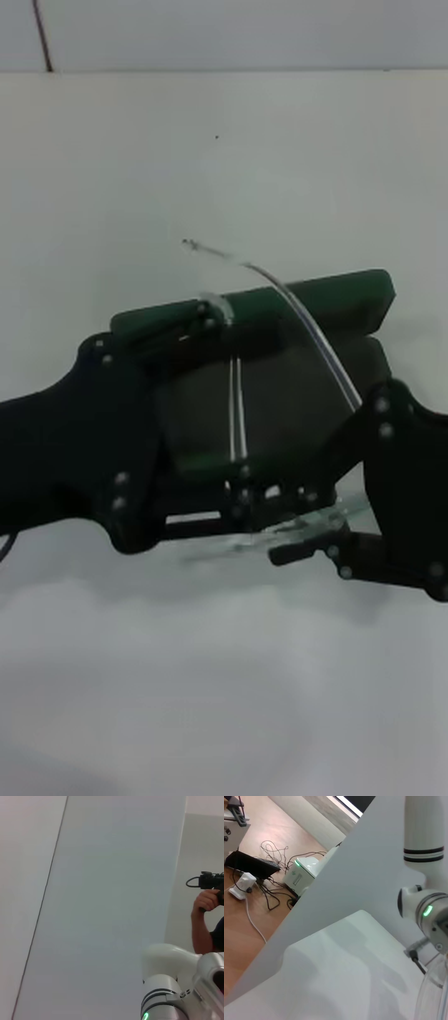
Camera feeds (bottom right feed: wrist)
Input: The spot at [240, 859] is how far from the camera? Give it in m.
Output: 1.971 m.
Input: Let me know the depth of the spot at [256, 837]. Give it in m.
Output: 2.684 m.
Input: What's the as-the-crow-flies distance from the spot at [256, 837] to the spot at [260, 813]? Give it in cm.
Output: 64.9 cm.
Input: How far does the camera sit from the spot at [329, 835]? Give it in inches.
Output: 159.6 in.
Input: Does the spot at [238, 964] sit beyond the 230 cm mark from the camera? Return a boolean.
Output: False
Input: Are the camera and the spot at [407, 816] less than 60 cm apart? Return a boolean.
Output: True
